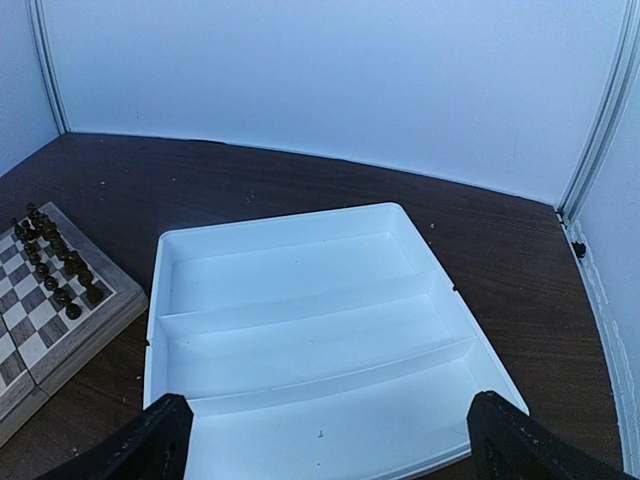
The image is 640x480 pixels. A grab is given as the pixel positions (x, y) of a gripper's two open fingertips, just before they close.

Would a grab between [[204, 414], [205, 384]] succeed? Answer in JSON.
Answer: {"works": false, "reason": "off_balance"}

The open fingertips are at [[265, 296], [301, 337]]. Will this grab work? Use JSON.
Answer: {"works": true}

